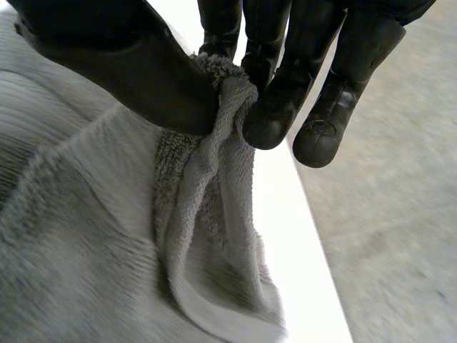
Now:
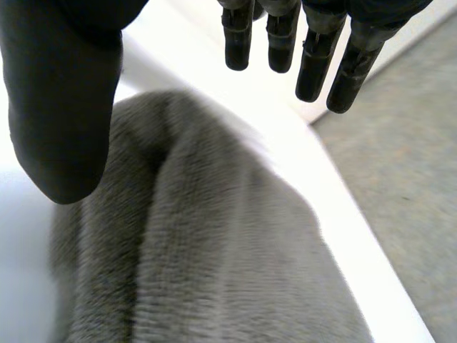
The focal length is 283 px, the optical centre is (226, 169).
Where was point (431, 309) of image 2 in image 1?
[330, 239]
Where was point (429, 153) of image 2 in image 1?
[360, 100]
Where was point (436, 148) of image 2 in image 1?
[368, 96]
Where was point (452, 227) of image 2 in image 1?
[363, 171]
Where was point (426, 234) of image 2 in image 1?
[341, 175]
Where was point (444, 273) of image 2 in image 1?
[347, 210]
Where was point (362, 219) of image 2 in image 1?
[289, 158]
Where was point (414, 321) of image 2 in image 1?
[314, 248]
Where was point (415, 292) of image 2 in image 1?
[322, 225]
